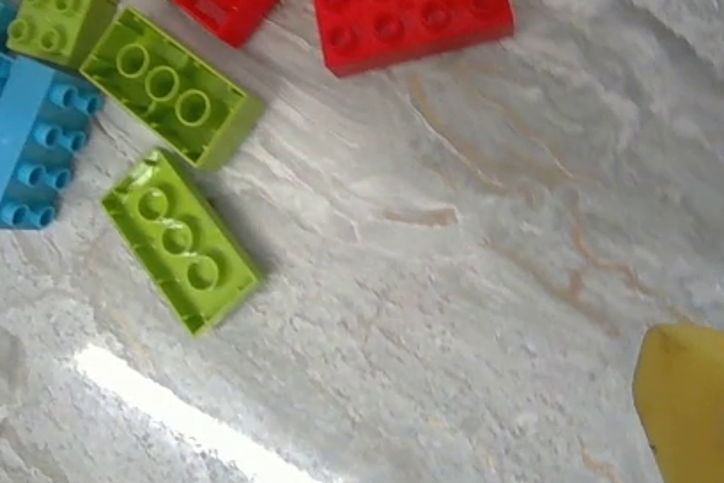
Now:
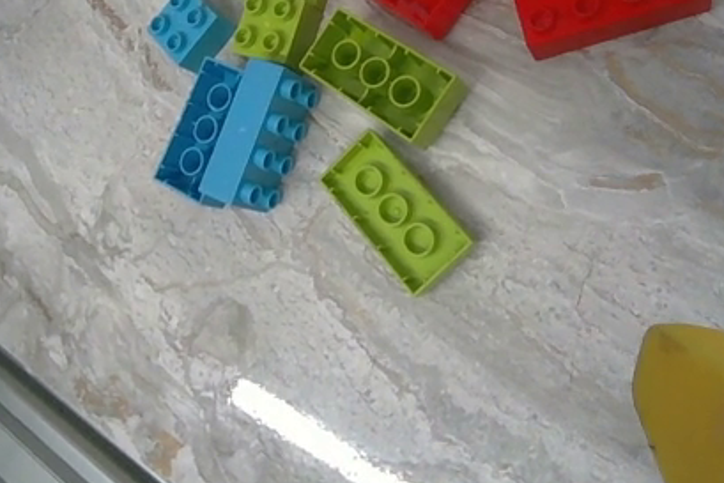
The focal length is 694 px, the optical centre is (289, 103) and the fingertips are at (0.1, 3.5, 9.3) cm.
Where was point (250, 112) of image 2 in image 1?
[17, 121]
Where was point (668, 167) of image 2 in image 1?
[461, 202]
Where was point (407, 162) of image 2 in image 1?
[196, 185]
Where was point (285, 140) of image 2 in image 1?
[61, 151]
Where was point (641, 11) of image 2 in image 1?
[441, 36]
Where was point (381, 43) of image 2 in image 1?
[173, 49]
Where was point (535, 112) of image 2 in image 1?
[334, 134]
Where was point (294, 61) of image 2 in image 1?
[75, 63]
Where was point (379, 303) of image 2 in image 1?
[162, 338]
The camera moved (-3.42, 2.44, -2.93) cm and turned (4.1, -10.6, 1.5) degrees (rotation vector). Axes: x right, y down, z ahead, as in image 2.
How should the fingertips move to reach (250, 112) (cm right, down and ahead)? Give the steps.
Match in image 1: (17, 121)
Lens distortion: small
With the camera's turn undone = (17, 121) rotated by (-4.1, 10.6, -1.5) degrees = (157, 174)
Disparity in x = 157 − 250 = -93 px
Pixels from centre = 157 − 289 = -132 px
Depth = (focal length × move right − pixels from centre × move ahead) / disparity = (694 × (-3.42) − (-132) × (-2.93)) / (-93) = (-2373.48 − 386.76) / (-93) = -2760.24 / (-93) = 29.7 cm
Right of the camera = (x − centre x) × depth / focal length = (250 − 289) × 29.7 / 694 = -1.7 cm
Down from the camera = (y − centre y) × depth / focal length = (112 − 103) × 29.7 / 694 = 0.4 cm
Offset = (right, down, depth) − fingertips = (-1.7, 0.4, 29.7) − (0.1, 3.5, 9.3) = (-1.8, -3.1, 20.4) cm
Between the fingers? no
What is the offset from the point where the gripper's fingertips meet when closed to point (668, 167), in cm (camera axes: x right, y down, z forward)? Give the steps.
Match in image 1: (461, 202)
Lens distortion: small
With the camera's turn undone = (461, 202) rotated by (-4.1, 10.6, -1.5) degrees = (613, 255)
Disparity in y = 255 − 167 = 88 px
Pixels from centre = 255 − 103 = 152 px
Depth = (focal length × move down − pixels from centre × move ahead) / disparity = (694 × 2.44 − 152 × (-2.93)) / 88 = (1693.36 − (-445.36)) / 88 = 2138.72 / 88 = 24.3 cm
Right of the camera = (x − centre x) × depth / focal length = (668 − 289) × 24.3 / 694 = 13.3 cm
Down from the camera = (y − centre y) × depth / focal length = (167 − 103) × 24.3 / 694 = 2.2 cm
Offset = (right, down, depth) − fingertips = (13.3, 2.2, 24.3) − (0.1, 3.5, 9.3) = (13.2, -1.3, 15.0) cm
Between the fingers? no
